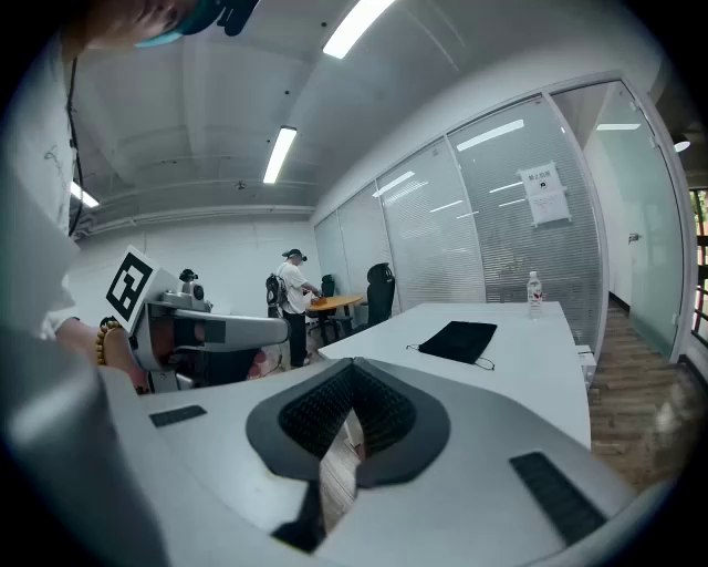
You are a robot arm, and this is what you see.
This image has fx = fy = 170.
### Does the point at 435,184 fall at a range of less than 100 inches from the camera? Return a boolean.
true

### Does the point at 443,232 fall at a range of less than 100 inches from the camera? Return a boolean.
true

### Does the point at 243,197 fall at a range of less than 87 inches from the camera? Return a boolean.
false

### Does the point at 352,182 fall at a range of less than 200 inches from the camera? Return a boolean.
true

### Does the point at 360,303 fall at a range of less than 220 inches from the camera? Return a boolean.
true

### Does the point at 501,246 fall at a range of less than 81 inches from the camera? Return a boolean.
true

